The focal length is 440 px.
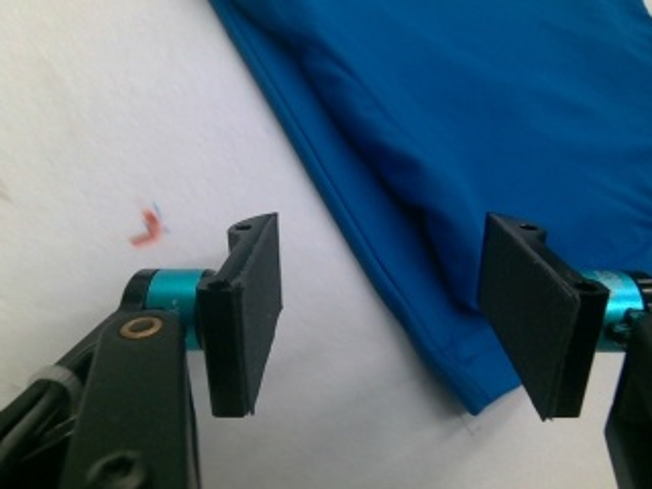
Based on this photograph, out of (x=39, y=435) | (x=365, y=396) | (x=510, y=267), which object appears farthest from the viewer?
(x=365, y=396)

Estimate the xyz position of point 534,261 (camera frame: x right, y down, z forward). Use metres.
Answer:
(0.040, 0.003, 0.082)

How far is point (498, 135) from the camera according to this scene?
200mm

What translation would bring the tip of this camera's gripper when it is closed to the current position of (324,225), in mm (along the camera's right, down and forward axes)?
(-14, -8, 32)

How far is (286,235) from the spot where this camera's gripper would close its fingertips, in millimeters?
36

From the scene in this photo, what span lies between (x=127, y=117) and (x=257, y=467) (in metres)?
0.108

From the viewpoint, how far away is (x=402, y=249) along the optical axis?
5.81 inches

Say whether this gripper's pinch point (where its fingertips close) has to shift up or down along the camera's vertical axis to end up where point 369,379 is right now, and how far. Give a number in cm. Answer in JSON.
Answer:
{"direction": "down", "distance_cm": 3.5}

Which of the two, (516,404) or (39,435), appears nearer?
(39,435)

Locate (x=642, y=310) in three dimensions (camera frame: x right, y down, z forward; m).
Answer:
(0.056, 0.012, 0.075)

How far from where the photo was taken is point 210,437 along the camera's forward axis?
101 mm

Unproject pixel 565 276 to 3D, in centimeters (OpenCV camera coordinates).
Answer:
(4.2, 0.6, 7.6)

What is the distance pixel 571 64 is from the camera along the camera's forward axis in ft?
0.846

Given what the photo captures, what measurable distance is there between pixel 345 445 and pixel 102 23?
0.517 feet

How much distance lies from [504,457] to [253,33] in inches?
6.77

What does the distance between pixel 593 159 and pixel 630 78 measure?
110 millimetres

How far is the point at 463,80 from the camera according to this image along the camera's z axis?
21.1 centimetres

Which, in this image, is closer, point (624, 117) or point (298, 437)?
point (298, 437)

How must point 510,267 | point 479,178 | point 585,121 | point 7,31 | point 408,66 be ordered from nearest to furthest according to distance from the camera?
point 510,267 < point 7,31 < point 479,178 < point 408,66 < point 585,121

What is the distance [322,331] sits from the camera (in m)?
0.124

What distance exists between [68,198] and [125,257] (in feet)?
0.075

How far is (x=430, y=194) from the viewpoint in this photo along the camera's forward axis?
0.152m

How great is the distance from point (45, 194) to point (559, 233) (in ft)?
0.598

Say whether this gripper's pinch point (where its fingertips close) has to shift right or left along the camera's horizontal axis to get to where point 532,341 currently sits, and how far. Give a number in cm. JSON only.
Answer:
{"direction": "right", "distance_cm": 2.5}

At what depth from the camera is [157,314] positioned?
2.90 inches

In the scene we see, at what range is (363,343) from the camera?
12.6cm

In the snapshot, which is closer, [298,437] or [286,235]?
[298,437]
